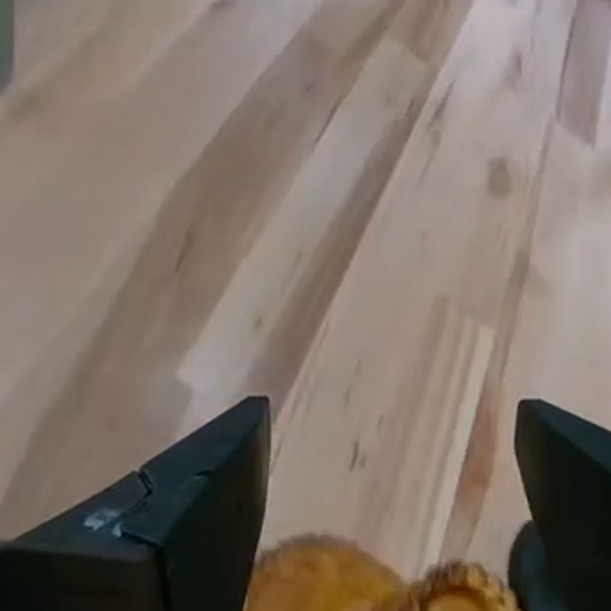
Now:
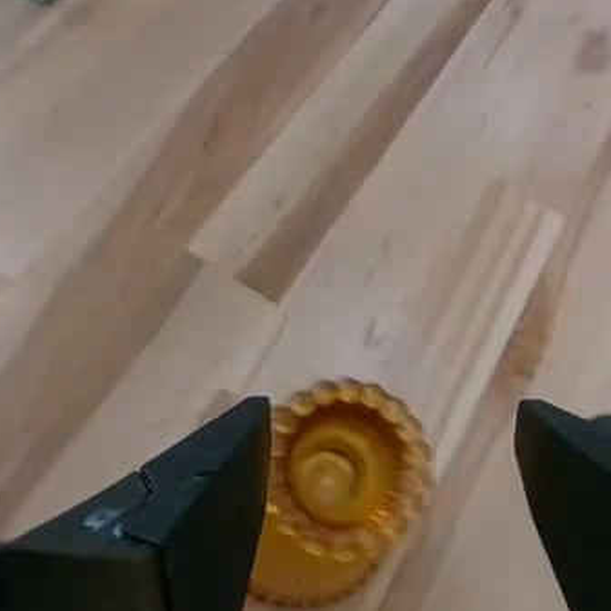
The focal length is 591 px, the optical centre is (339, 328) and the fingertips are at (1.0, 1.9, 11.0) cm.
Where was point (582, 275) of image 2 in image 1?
[513, 385]
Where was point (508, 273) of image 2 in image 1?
[458, 387]
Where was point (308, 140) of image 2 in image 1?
[278, 260]
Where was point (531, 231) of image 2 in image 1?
[472, 345]
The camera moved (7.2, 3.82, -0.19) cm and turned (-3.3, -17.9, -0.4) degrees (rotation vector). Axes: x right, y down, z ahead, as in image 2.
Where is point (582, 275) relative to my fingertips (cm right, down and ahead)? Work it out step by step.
Match in image 1: (513, 385)
Lens distortion: small
Corrected for the turn = (513, 385) rotated by (3.3, 17.9, 0.4) degrees = (740, 359)
Parallax in x = 740 − 582 = 158 px
Pixels from centre = 740 − 339 = 401 px
Depth = (focal length × move right − pixels from centre × move ahead) ÷ parallax = (591 × 7.2 − 401 × (-0.19)) ÷ 158 = (4255.2 − (-76.19)) ÷ 158 = 4331.39 ÷ 158 = 27.4 cm
Right of the camera = (x − centre x) × depth ÷ focal length = (582 − 339) × 27.4 ÷ 591 = 11.3 cm
Down from the camera = (y − centre y) × depth ÷ focal length = (275 − 328) × 27.4 ÷ 591 = -2.5 cm
Offset = (right, down, depth) − fingertips = (11.3, -2.5, 27.4) − (1.0, 1.9, 11.0) = (10.3, -4.4, 16.4) cm
Between the fingers? no
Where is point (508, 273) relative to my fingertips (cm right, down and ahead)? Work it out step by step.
Match in image 1: (458, 387)
Lens distortion: small
Corrected for the turn = (458, 387) rotated by (3.3, 17.9, 0.4) degrees = (669, 359)
Parallax in x = 669 − 508 = 161 px
Pixels from centre = 669 − 339 = 330 px
Depth = (focal length × move right − pixels from centre × move ahead) ÷ parallax = (591 × 7.2 − 330 × (-0.19)) ÷ 161 = (4255.2 − (-62.7)) ÷ 161 = 4317.9 ÷ 161 = 26.8 cm
Right of the camera = (x − centre x) × depth ÷ focal length = (508 − 339) × 26.8 ÷ 591 = 7.7 cm
Down from the camera = (y − centre y) × depth ÷ focal length = (273 − 328) × 26.8 ÷ 591 = -2.5 cm
Offset = (right, down, depth) − fingertips = (7.7, -2.5, 26.8) − (1.0, 1.9, 11.0) = (6.7, -4.4, 15.8) cm
Between the fingers? no
